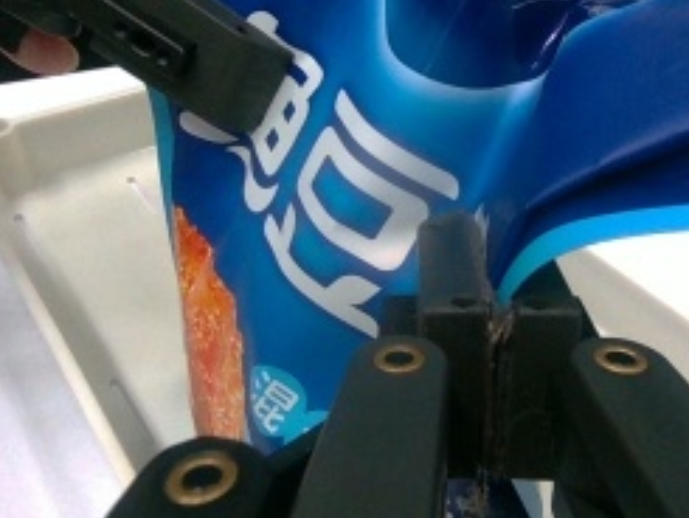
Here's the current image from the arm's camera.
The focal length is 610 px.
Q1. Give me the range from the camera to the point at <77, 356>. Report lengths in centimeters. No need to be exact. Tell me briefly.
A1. Around 26 centimeters.

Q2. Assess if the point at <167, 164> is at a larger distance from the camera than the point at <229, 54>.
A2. yes

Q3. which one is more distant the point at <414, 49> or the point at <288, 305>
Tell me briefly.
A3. It's the point at <288, 305>.

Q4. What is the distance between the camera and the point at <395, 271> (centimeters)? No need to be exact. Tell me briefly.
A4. Around 12 centimeters.

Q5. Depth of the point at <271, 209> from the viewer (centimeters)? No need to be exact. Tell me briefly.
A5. 14 centimeters, roughly.

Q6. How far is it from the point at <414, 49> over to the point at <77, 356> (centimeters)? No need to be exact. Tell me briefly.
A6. Roughly 20 centimeters.

